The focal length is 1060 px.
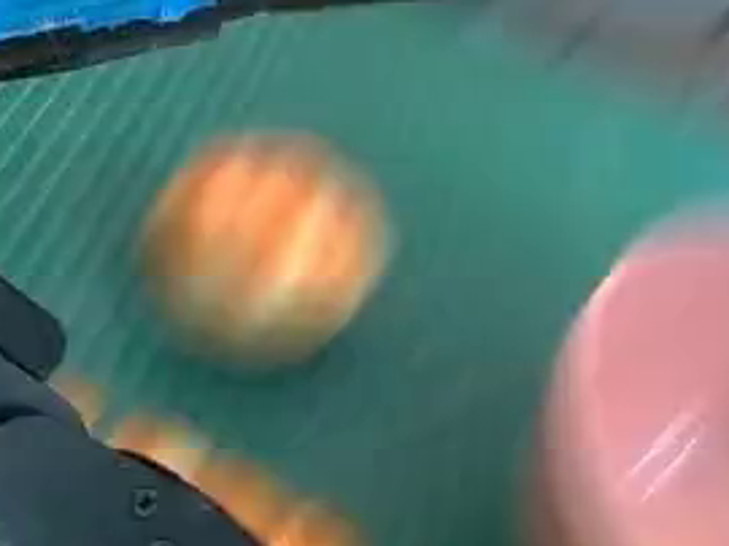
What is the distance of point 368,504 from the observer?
0.322 meters

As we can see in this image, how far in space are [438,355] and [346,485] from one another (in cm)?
6.2

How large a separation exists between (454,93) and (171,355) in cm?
18.6

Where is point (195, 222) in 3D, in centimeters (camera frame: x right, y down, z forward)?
(-5.2, -1.5, 32.2)

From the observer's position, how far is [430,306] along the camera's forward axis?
376mm

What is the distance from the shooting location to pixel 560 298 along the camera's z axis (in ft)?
1.305

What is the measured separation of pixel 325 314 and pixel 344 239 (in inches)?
0.97

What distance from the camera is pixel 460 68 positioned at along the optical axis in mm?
461

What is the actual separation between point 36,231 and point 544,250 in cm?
18.8

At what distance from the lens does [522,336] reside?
38.1 centimetres

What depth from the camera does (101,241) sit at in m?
0.347

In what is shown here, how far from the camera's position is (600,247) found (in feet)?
1.379

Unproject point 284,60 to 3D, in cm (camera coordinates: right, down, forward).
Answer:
(-3.3, -8.7, 43.1)

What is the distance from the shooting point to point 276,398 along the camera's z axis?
0.334 meters

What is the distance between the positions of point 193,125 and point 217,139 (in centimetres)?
1.1

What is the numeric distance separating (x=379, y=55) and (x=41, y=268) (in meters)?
0.185

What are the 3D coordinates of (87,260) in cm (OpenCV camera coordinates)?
(-9.0, -0.4, 34.1)

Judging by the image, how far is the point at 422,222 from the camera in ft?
1.309
